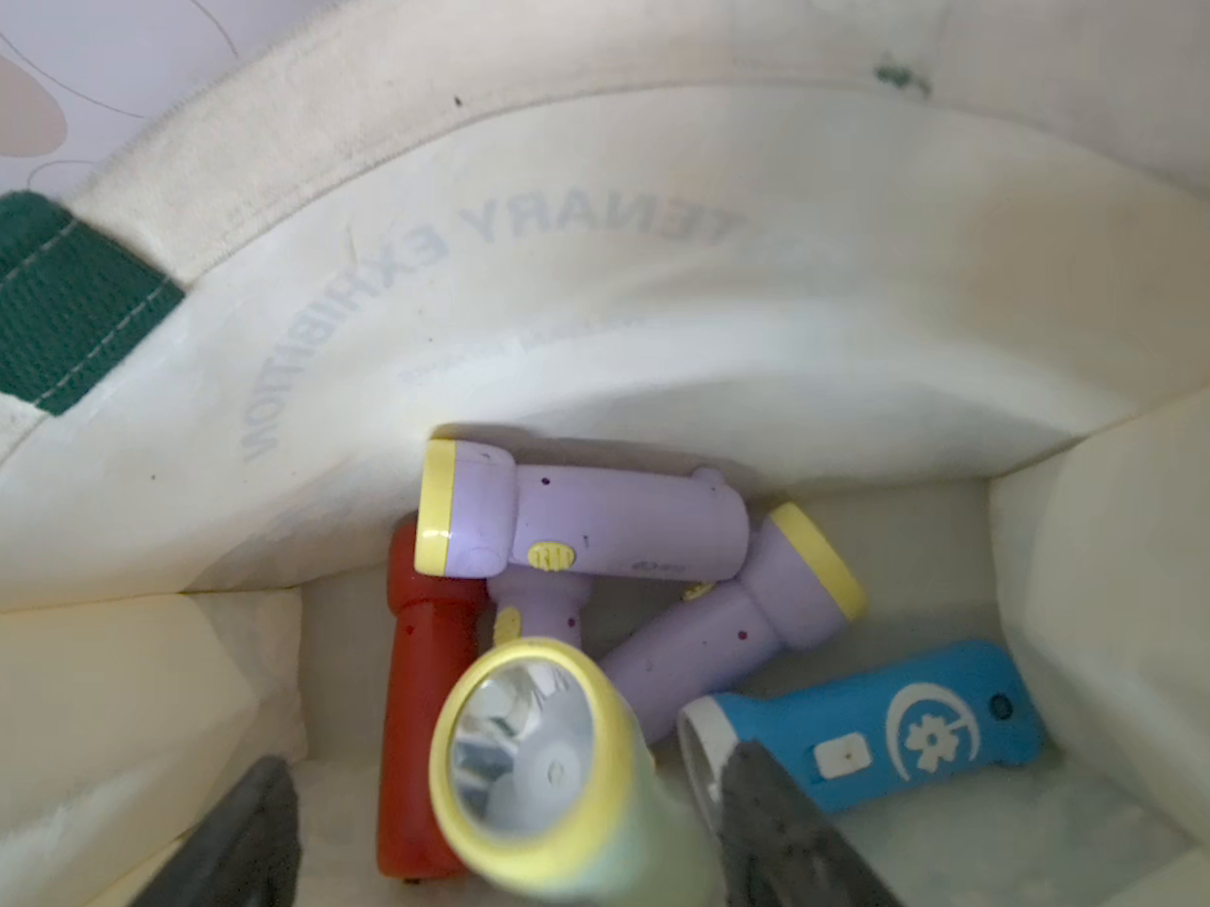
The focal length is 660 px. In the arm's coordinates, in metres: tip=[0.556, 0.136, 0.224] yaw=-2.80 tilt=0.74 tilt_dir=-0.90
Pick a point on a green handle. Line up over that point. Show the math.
Green handle: pixel (30, 304)
Where the gripper would land: (639, 652)
Error right in the image ~ -0.092 m
Error up in the image ~ 0.073 m
Image right, in the arm's axes = (cos(yaw), sin(yaw)) = (cos(-2.80), sin(-2.80)) = (-0.942, -0.335)
Image up, in the arm's axes = (-sin(yaw), cos(yaw)) = (0.335, -0.942)
Move = error right * image right + error up * image up = -0.092 * (-0.942, -0.335) + 0.073 * (0.335, -0.942) = (0.111, -0.038) m
Goal = tip + move = (0.556, 0.136) + (0.111, -0.038) = (0.667, 0.098) m
Distance to move = sqrt(0.111**2 + (-0.038)**2) = 0.117 m
Already lined up (within 0.02 m)? 0.117 >= 0.02, so no
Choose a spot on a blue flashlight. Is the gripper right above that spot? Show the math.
Blue flashlight: pixel (896, 730)
Where the gripper would land: (639, 652)
Error right in the image ~ 0.085 m
Error up in the image ~ -0.020 m
Image right, in the arm's axes = (cos(yaw), sin(yaw)) = (cos(-2.80), sin(-2.80)) = (-0.942, -0.335)
Image up, in the arm's axes = (-sin(yaw), cos(yaw)) = (0.335, -0.942)
Move = error right * image right + error up * image up = 0.085 * (-0.942, -0.335) + (-0.020) * (0.335, -0.942) = (-0.087, -0.010) m
Goal = tip + move = (0.556, 0.136) + (-0.087, -0.010) = (0.469, 0.126) m
Distance to move = sqrt((-0.087)**2 + (-0.010)**2) = 0.088 m
Lined up (within 0.02 m)? 0.088 >= 0.02, so no
